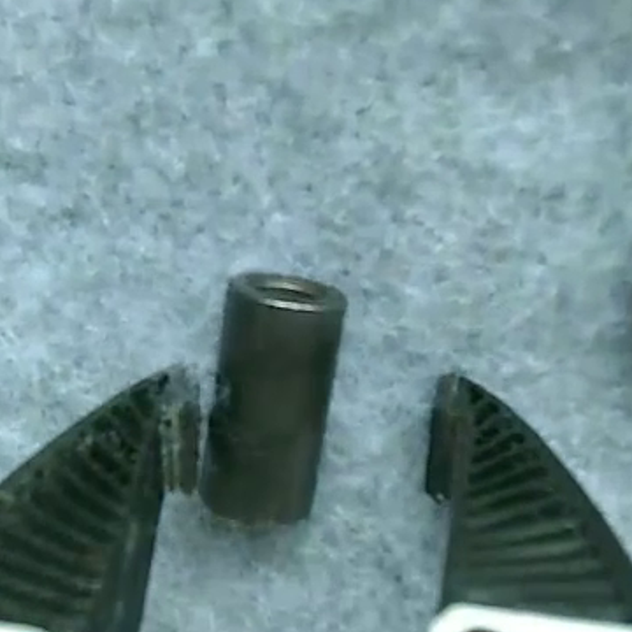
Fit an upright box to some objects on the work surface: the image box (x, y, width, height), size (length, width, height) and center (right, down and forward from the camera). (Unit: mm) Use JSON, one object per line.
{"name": "black metal cylinder", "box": [200, 272, 146, 253], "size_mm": [35, 17, 15], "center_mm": [-6, 12, 121]}

